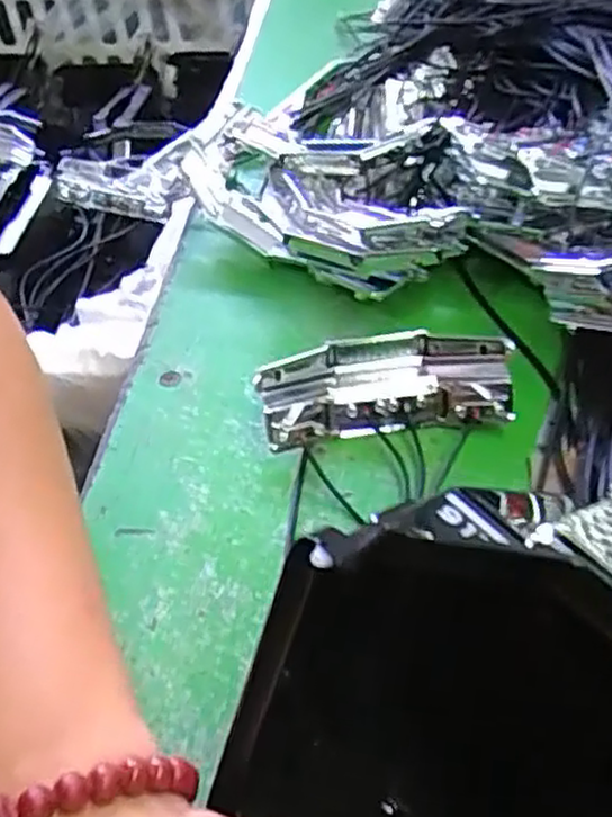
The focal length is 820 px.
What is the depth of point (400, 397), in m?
0.31
